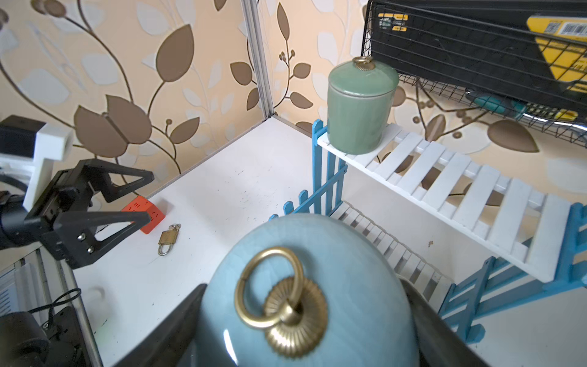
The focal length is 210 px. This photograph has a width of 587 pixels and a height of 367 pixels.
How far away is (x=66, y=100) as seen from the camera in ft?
1.478

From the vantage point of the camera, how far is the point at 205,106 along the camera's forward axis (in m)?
0.686

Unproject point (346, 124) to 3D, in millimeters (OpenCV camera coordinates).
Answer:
(59, -61, 249)

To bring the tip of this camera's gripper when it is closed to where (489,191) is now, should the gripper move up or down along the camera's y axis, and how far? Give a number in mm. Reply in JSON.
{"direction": "up", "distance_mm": 37}

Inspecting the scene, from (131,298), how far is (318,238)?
564 millimetres

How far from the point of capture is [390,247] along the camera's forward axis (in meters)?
0.478

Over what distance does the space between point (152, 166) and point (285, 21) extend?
22.38 inches

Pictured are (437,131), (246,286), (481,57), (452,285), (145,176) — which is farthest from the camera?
(437,131)

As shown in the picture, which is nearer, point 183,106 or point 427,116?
point 427,116

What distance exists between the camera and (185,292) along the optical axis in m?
0.448

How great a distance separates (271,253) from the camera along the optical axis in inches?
3.11

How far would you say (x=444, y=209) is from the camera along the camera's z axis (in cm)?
22.5

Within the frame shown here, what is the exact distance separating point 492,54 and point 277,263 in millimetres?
286

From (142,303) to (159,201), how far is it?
0.264 metres

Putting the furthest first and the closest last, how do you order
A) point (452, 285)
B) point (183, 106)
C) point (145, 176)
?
point (183, 106), point (452, 285), point (145, 176)

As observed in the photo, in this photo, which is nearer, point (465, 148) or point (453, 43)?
point (453, 43)

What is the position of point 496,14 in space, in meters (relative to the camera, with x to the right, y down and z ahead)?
(0.181, -0.140, 0.187)

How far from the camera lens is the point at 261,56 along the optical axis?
0.692 meters

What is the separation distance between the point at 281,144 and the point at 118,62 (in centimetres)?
46.2

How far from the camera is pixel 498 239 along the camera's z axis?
7.83 inches

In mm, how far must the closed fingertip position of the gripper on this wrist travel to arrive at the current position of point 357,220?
459

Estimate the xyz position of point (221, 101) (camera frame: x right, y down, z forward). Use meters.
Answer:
(-0.268, -0.250, 0.714)

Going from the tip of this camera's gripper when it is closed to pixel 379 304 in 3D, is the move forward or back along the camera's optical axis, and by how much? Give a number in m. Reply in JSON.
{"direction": "back", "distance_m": 0.024}

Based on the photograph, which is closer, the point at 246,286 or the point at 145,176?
the point at 246,286

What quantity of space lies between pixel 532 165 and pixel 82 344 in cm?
90.7

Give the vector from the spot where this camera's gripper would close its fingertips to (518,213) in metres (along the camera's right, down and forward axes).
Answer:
(0.227, -0.017, 0.118)

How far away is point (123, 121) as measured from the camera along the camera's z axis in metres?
0.544
